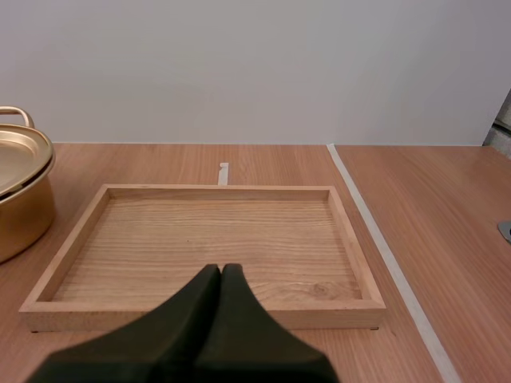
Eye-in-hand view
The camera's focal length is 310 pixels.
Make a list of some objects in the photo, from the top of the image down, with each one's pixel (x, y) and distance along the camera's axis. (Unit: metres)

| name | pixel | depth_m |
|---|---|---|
| gold metal pot | [27, 155] | 0.294 |
| wooden tray | [299, 250] | 0.294 |

